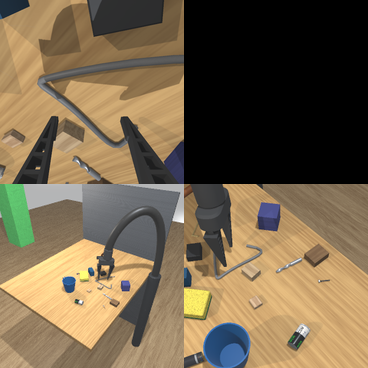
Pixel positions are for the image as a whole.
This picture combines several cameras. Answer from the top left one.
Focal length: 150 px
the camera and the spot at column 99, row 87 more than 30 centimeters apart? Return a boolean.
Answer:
false
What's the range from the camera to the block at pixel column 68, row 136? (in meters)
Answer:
0.178
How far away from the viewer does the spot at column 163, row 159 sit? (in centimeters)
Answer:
22.6
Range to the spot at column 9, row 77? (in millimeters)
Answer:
151
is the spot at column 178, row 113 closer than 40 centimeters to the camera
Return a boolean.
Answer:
true
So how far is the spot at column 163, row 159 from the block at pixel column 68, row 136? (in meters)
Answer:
0.146
